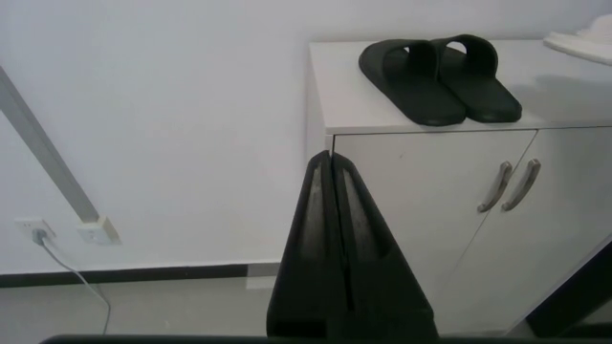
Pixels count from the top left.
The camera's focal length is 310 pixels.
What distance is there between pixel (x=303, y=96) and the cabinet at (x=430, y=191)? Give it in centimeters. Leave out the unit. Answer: 27.7
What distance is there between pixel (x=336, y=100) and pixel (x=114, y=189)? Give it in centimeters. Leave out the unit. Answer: 54.0
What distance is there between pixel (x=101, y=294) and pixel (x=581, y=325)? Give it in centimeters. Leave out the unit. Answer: 115.3
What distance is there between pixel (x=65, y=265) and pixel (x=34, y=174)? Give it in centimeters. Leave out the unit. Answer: 30.1
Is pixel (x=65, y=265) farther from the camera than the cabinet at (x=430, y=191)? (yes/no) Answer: Yes
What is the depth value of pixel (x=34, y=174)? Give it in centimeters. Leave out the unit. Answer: 60.9
